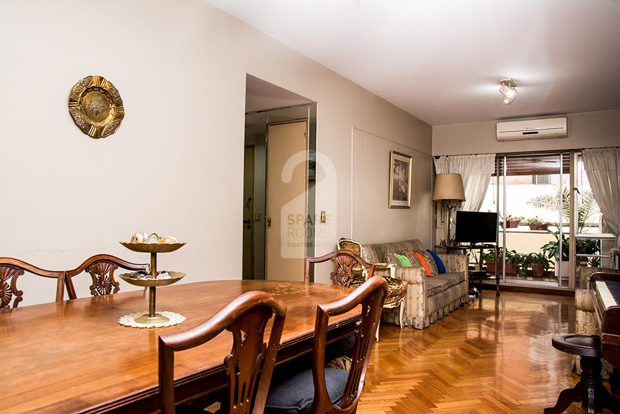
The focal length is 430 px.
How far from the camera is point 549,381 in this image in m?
3.23

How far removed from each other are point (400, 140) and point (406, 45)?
256 centimetres

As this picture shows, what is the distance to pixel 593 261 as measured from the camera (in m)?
6.89

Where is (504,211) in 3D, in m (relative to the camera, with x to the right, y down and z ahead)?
(3.40, 0.08, 7.57)

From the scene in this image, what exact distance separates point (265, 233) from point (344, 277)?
101 inches

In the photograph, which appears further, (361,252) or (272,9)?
(361,252)

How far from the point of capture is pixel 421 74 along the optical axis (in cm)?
508

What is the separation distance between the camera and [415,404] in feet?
9.15

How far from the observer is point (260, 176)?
6.27 metres

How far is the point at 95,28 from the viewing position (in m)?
2.60

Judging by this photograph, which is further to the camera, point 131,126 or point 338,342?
point 131,126

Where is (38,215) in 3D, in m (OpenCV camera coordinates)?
(-1.47, 0.05, 2.36)

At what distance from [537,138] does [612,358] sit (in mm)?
5951

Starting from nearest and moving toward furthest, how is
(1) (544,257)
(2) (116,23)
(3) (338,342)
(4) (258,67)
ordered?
(3) (338,342) → (2) (116,23) → (4) (258,67) → (1) (544,257)

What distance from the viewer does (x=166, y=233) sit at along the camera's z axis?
3062 millimetres

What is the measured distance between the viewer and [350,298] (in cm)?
130

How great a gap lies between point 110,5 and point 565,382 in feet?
13.3

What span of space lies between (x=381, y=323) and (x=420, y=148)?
3468 mm

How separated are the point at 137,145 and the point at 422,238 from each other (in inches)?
220

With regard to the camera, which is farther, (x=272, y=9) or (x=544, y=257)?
(x=544, y=257)

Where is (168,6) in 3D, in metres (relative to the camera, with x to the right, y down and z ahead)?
(-0.99, -1.40, 3.05)

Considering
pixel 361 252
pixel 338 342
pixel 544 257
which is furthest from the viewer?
pixel 544 257

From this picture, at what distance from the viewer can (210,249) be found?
3438 mm
